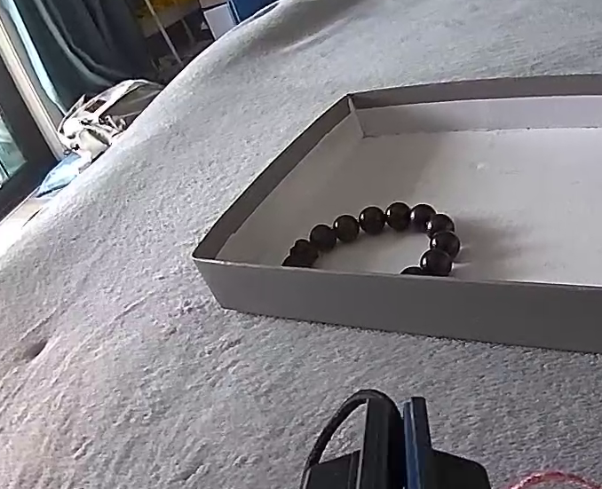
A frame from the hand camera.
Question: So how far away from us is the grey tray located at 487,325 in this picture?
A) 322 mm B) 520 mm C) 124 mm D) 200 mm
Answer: D) 200 mm

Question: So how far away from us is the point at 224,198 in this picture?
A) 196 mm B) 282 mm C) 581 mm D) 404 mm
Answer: D) 404 mm

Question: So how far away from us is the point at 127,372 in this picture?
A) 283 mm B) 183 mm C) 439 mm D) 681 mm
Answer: A) 283 mm

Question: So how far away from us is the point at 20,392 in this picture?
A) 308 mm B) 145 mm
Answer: A) 308 mm

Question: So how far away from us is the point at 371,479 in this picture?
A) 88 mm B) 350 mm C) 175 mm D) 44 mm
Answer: A) 88 mm

